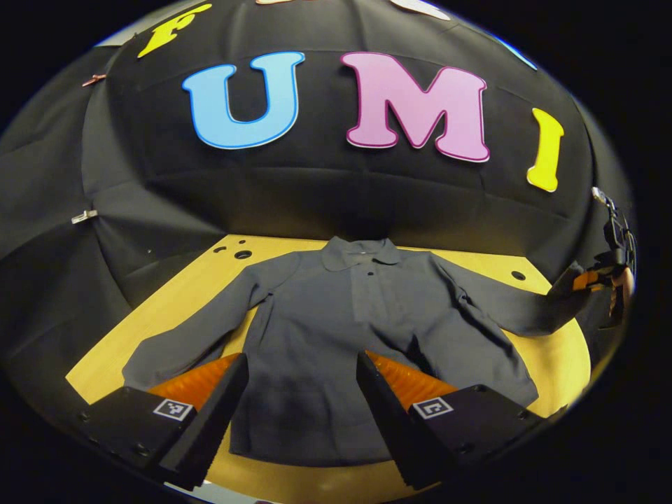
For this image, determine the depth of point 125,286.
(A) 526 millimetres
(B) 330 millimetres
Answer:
A
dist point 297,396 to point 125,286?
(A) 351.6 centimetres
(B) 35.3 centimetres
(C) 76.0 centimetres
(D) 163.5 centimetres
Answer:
C
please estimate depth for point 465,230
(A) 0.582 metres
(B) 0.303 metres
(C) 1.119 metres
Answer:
A
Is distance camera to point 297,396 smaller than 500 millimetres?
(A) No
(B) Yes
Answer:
B
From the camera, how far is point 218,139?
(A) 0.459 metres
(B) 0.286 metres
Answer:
A
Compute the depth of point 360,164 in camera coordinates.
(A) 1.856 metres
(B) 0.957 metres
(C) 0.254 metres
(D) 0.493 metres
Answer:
D
